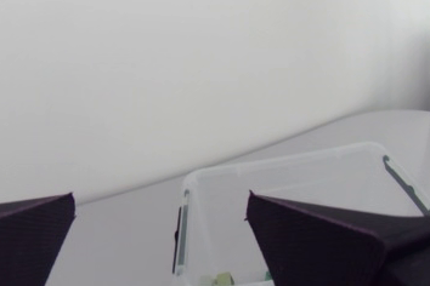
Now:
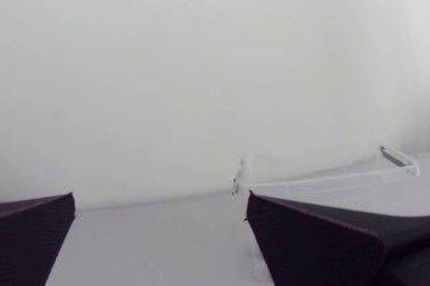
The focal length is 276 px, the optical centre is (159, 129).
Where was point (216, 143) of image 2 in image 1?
[151, 123]
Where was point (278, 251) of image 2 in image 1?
on the gripper
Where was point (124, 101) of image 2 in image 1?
[24, 87]
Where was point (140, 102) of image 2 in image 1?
[44, 85]
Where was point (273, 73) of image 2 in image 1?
[221, 24]
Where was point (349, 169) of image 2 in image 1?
[317, 134]
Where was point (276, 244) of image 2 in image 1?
on the gripper
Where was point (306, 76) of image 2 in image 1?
[265, 26]
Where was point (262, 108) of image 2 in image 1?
[209, 71]
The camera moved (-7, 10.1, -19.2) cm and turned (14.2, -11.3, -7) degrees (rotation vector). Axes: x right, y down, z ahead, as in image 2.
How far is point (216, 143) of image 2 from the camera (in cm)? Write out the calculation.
Match in image 1: (151, 123)
Lens distortion: small
With the camera's turn undone = (151, 123) rotated by (-14.2, 11.3, 7) degrees = (203, 195)
Parallax in y = 195 - 143 = 52 px
Pixels from centre = 195 - 129 = 66 px
Depth = (focal length × move down - pixels from centre × move ahead) / parallax = (276 × 10.1 - 66 × (-19.2)) / 52 = (2787.6 - (-1267.2)) / 52 = 4054.8 / 52 = 78.0 cm
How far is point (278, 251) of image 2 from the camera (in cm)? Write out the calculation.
Match in image 1: it moves with the camera, so can't triangulate
Depth ≈ 7.7 cm
